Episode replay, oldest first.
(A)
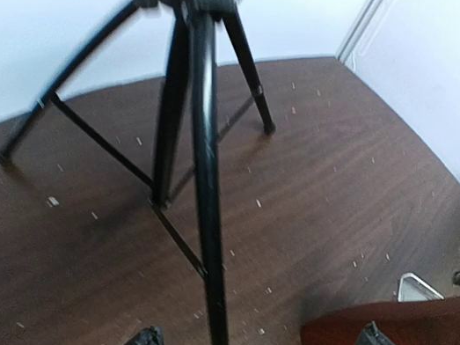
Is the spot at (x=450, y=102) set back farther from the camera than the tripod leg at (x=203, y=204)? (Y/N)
Y
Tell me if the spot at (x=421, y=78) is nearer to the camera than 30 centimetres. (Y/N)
N
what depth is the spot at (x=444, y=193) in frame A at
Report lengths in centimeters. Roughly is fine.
51 centimetres
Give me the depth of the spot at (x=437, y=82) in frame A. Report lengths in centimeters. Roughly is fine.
59 centimetres
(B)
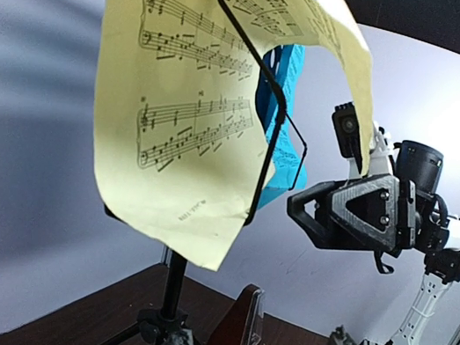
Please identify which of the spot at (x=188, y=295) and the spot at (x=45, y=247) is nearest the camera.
the spot at (x=45, y=247)
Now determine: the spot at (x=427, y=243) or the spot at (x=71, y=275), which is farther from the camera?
the spot at (x=71, y=275)
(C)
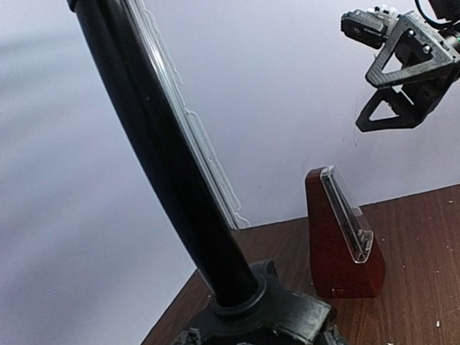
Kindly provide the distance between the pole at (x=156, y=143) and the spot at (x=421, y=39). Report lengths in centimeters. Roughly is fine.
25 centimetres
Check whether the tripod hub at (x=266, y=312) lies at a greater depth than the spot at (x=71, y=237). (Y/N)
N
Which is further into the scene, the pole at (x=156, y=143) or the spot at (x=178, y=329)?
the spot at (x=178, y=329)
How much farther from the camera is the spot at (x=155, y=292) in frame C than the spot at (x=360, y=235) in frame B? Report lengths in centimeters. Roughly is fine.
37 centimetres
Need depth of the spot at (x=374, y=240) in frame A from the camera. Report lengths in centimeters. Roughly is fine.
38 centimetres
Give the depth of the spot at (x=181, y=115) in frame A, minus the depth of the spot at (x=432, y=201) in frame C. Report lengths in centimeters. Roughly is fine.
-29 centimetres
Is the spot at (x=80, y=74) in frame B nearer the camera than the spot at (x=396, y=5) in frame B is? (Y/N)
Y
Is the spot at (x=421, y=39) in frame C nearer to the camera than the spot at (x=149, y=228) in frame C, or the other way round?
the spot at (x=421, y=39) in frame C
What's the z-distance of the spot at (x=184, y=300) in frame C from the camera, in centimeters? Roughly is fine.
59 centimetres
